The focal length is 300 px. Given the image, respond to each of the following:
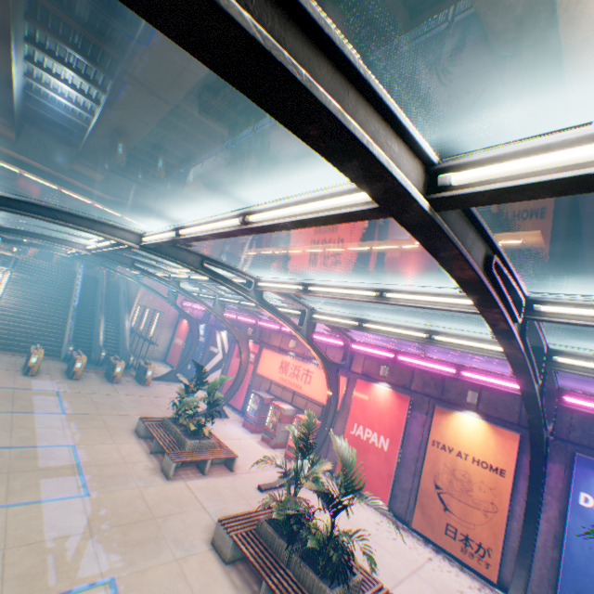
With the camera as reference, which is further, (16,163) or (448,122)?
(16,163)

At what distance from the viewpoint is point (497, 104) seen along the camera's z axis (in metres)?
10.8

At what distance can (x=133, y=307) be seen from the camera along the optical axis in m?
27.3

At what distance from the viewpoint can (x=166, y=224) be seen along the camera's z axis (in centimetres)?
2852

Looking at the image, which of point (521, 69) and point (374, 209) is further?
point (521, 69)

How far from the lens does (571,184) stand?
5.28 feet

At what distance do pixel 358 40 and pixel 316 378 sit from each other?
549 inches

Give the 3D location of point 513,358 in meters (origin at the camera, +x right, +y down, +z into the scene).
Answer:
(3.71, 1.06, 5.09)

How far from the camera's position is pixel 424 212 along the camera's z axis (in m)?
2.12

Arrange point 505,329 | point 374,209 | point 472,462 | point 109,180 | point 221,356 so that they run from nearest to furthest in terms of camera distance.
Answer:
point 374,209
point 505,329
point 472,462
point 221,356
point 109,180

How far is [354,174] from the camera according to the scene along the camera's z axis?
1.86m

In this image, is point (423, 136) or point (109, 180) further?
point (109, 180)

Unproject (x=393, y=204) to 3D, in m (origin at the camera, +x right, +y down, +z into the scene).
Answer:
(0.69, -0.66, 2.12)

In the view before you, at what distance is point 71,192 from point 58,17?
16.5m

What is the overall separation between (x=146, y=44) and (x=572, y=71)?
12.3 m

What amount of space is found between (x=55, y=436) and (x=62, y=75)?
693 inches

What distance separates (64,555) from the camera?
6.14 meters

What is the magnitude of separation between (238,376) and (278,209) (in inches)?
628

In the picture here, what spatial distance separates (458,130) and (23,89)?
912 inches

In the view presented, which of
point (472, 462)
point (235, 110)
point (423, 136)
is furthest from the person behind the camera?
point (235, 110)

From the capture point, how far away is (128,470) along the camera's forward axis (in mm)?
9727

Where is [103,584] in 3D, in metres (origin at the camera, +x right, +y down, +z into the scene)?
(-3.76, 5.58, 5.77)

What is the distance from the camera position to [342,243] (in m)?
23.8
